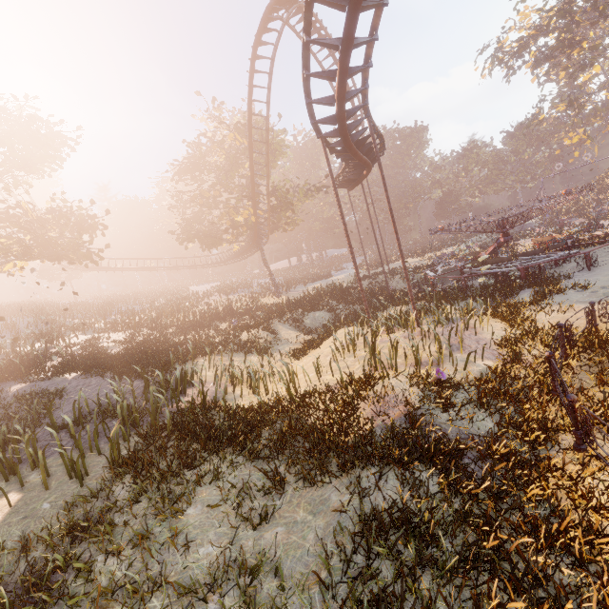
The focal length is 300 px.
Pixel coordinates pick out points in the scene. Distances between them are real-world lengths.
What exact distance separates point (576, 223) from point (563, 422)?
42.8 metres

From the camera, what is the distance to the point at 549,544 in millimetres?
4285

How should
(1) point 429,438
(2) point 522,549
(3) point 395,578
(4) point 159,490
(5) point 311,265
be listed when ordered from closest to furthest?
(3) point 395,578
(2) point 522,549
(4) point 159,490
(1) point 429,438
(5) point 311,265

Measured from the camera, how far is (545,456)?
613 cm

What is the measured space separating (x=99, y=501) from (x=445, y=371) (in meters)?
9.10

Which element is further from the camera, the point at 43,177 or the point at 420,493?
the point at 43,177

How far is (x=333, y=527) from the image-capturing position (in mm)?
4398

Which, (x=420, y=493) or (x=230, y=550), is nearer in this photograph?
(x=230, y=550)

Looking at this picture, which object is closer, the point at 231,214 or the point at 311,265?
the point at 231,214

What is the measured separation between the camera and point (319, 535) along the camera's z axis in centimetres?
478

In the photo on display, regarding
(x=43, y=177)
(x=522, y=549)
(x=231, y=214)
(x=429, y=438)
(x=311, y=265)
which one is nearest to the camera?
(x=522, y=549)

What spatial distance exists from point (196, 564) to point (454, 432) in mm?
5550

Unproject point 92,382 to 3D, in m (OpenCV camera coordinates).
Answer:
(-9.60, 3.52, 13.80)

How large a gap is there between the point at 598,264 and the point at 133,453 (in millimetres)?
21902

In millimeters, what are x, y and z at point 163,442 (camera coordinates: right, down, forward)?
(-3323, 3233, 7160)

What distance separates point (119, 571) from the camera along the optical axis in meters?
4.32

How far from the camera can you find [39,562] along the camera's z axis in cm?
438

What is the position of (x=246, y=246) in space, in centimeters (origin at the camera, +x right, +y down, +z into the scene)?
(-731, -731, 3866)

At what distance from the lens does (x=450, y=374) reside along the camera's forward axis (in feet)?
28.3

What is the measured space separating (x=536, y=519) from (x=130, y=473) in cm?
748

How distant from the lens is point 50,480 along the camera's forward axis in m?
6.89

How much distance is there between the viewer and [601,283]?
44.7 feet

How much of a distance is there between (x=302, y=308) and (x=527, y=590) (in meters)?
19.3
